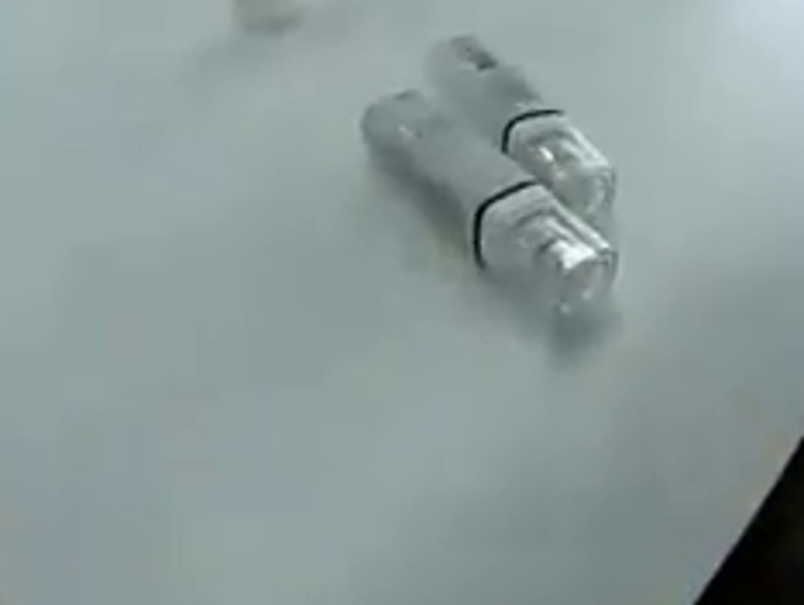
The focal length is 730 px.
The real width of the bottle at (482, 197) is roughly 33 millimetres.
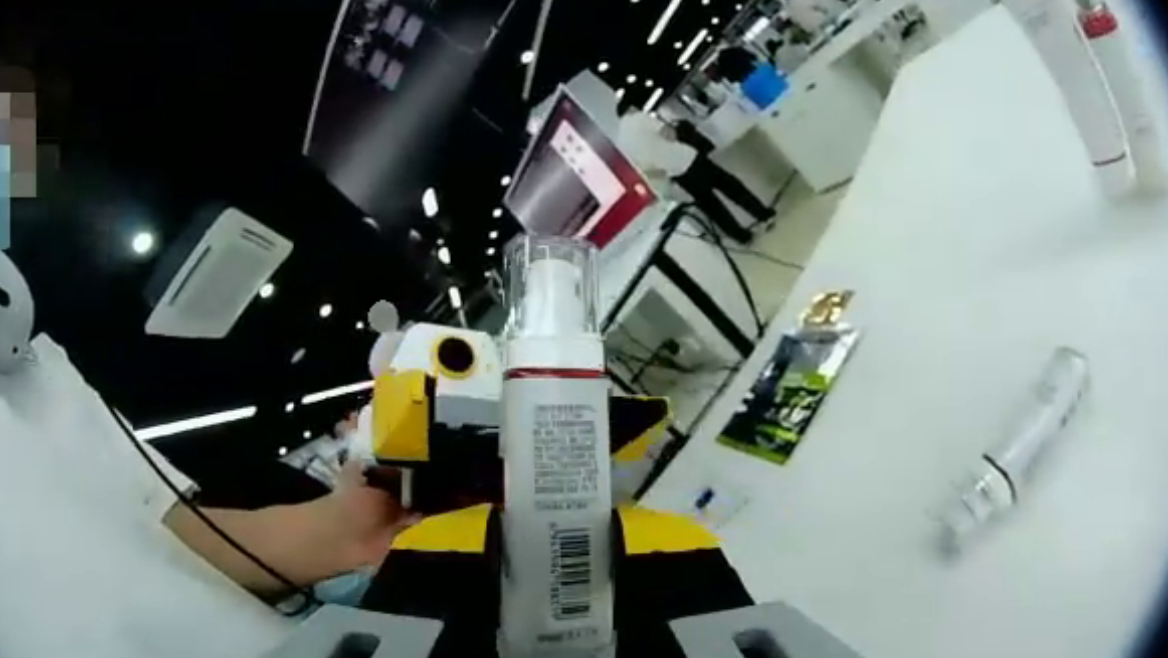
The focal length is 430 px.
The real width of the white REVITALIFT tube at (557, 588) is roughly 26 millimetres.
